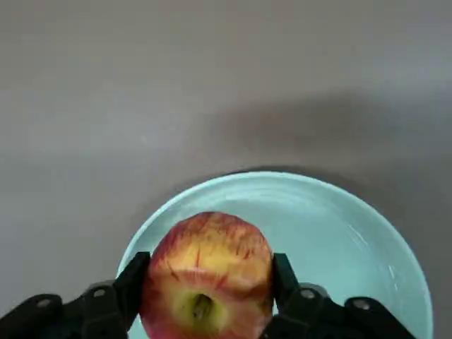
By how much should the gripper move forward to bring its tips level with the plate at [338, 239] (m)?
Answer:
0.021 m
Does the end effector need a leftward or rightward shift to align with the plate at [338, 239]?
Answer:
Right
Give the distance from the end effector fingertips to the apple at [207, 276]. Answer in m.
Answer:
0.043 m
